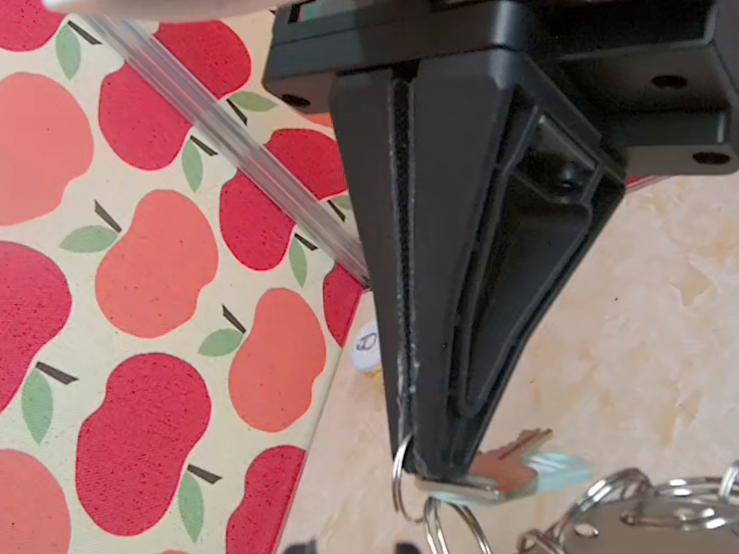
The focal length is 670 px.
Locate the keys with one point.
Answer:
(522, 471)

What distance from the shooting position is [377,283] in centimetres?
14.5

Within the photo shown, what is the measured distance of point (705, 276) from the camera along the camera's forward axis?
1.961 feet

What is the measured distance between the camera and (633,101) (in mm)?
145

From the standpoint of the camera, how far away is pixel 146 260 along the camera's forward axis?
0.82 meters

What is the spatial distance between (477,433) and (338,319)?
33.93 inches

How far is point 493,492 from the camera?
156mm

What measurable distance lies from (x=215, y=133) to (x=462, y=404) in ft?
2.71

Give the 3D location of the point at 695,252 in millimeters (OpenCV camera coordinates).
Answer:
(295, -25, 619)

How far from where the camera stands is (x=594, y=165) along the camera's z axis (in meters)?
0.15

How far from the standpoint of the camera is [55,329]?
28.52 inches

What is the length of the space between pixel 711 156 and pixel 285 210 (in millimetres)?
859

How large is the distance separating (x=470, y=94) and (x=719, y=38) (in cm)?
4.6

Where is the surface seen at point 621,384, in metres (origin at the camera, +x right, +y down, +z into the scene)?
(0.215, 0.082, 0.597)

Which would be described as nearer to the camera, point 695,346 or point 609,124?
point 609,124

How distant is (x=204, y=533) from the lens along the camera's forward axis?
788 mm

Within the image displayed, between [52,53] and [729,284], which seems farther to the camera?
[52,53]

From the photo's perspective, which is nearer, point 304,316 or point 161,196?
point 161,196
